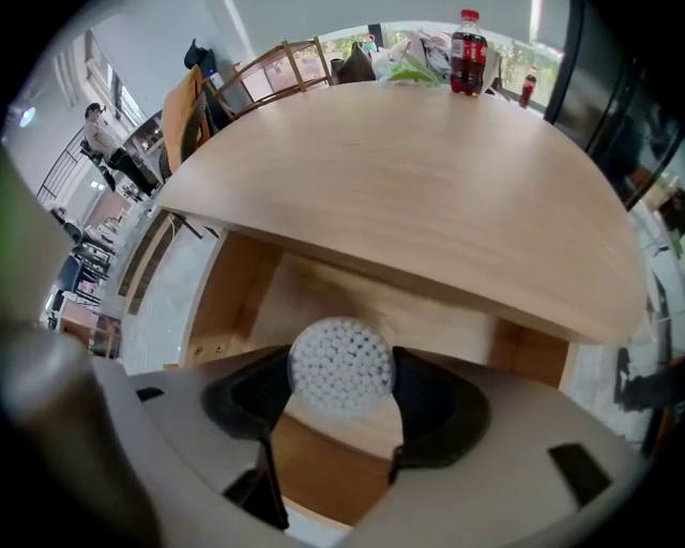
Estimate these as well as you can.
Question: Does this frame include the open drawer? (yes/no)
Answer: Yes.

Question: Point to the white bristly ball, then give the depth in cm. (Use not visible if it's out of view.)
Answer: 340,364, 7.9 cm

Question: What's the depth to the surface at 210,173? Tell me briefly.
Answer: It's 16.0 cm away.

